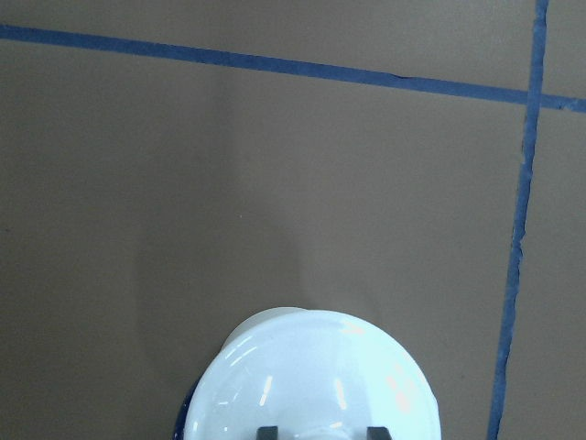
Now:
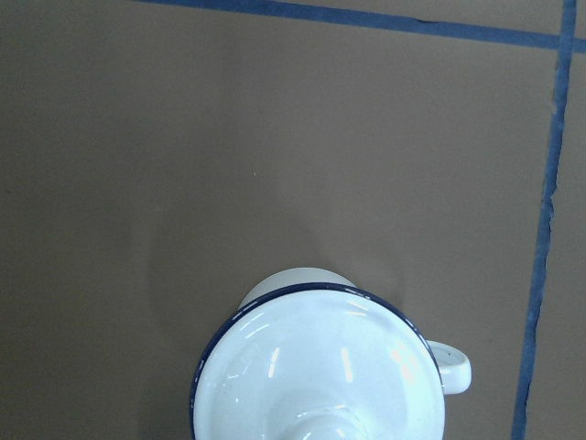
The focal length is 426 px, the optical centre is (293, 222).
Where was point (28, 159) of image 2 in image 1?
[27, 200]
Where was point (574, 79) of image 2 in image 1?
[542, 131]
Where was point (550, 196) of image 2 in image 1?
[519, 241]
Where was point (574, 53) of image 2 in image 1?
[541, 108]
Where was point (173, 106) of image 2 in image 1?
[165, 153]
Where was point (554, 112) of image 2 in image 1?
[523, 162]
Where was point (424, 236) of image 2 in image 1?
[400, 277]
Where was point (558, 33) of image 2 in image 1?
[527, 89]
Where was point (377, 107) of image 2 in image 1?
[357, 156]
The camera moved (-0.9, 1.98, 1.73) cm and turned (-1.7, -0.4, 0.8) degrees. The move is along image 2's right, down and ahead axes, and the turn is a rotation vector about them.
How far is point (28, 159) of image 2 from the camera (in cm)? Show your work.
Match in image 1: (27, 200)
Lens distortion: small
With the camera's turn undone = (27, 200) rotated by (1.7, 0.4, -0.8) degrees = (30, 191)
Disparity in y = 191 − 159 = 32 px
Pixels from centre = 191 − 222 = -31 px
Depth = (focal length × move down − pixels from centre × move ahead) ÷ disparity = (426 × 1.98 − (-31) × 1.73) ÷ 32 = (843.48 − (-53.63)) ÷ 32 = 897.11 ÷ 32 = 28.0 cm
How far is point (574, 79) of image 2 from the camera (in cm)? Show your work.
Match in image 1: (542, 131)
Lens distortion: small
With the camera's turn undone = (542, 131) rotated by (1.7, 0.4, -0.8) degrees = (546, 114)
Disparity in y = 114 − 79 = 35 px
Pixels from centre = 114 − 222 = -108 px
Depth = (focal length × move down − pixels from centre × move ahead) ÷ disparity = (426 × 1.98 − (-108) × 1.73) ÷ 35 = (843.48 − (-186.84)) ÷ 35 = 1030.32 ÷ 35 = 29.4 cm
